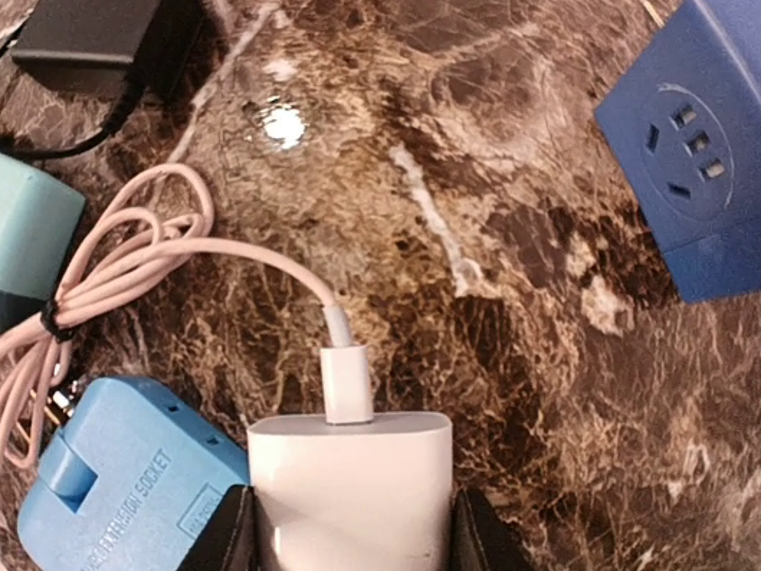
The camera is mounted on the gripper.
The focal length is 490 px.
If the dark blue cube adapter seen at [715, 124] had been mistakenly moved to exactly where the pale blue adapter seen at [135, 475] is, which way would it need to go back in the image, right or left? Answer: right
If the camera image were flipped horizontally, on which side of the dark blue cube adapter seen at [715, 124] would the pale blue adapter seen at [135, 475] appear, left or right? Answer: right
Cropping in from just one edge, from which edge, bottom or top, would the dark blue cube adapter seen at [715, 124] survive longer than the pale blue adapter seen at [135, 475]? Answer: bottom
